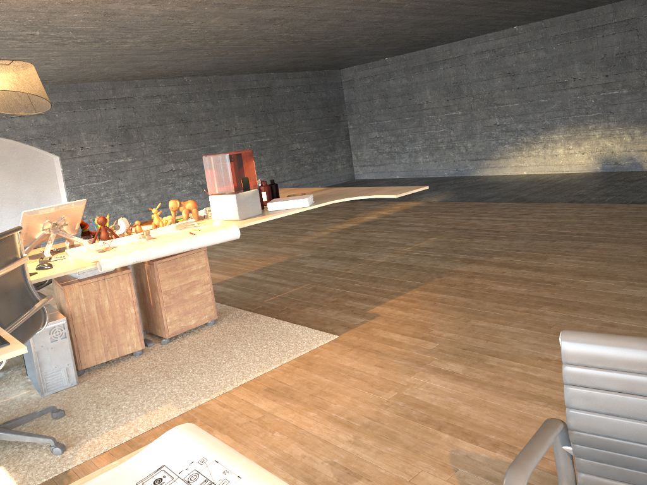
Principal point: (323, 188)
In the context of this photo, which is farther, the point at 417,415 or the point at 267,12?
the point at 267,12

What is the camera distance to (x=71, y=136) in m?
8.98

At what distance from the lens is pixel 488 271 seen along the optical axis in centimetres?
430

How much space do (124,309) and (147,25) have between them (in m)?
3.24

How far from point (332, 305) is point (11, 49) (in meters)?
4.42

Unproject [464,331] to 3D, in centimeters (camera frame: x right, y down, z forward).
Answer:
(82, 83, 323)

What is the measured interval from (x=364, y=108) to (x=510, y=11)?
511cm

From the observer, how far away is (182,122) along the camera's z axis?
10.3m

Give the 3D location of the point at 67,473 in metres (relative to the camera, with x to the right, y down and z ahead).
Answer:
(-1.07, 1.19, 2.33)

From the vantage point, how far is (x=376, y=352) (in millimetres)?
3115

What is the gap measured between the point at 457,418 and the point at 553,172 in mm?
8187

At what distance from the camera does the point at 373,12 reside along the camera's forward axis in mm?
6540

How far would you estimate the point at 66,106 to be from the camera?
8.95 m

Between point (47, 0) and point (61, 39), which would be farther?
point (61, 39)

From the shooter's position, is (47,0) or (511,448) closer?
(511,448)

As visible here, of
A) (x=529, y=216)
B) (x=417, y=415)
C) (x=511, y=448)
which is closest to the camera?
(x=511, y=448)

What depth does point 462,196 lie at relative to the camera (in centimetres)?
861

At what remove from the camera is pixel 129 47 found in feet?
21.6

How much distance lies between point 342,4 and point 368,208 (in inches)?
129

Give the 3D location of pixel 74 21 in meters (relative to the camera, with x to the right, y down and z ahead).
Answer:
(-2.23, -1.50, 5.00)

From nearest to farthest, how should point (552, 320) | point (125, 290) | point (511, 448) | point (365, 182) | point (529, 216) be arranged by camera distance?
point (511, 448)
point (552, 320)
point (125, 290)
point (529, 216)
point (365, 182)

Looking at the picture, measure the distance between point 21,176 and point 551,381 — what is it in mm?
8599

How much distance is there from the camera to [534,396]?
243cm
